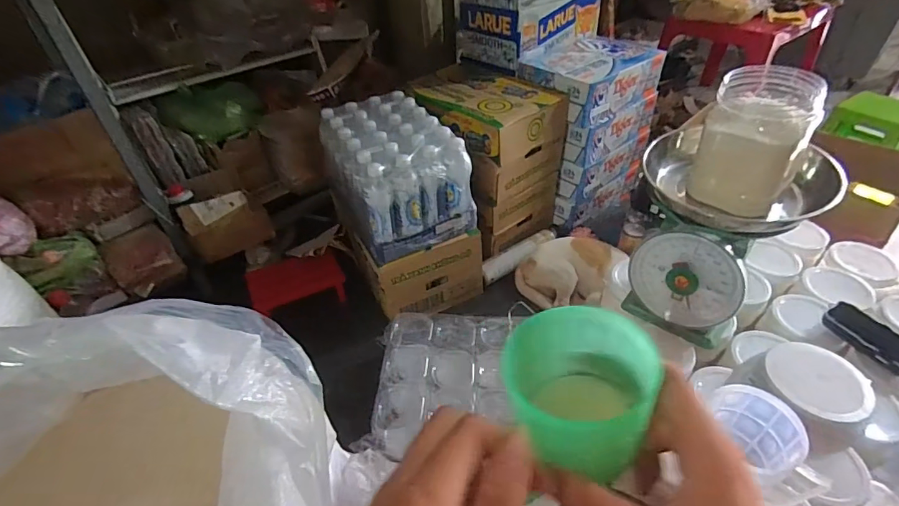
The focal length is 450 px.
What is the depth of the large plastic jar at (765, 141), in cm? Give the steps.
Edge pixels: (791, 67), (726, 213)
True size ~ 17.6 cm
Apparent size = sqrt((791 - 726)**2 + (213 - 67)**2) = 160 px
Distance from the camera = focal length * true size / apparent size = 450 * 17.6 / 160 = 49.5 cm
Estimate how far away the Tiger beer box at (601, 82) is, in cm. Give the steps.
Edge pixels: (532, 83), (665, 51)
True size ~ 39.7 cm
Apparent size = sqrt((665 - 532)**2 + (83 - 51)**2) = 137 px
Distance from the camera = focal length * true size / apparent size = 450 * 39.7 / 137 = 130.4 cm
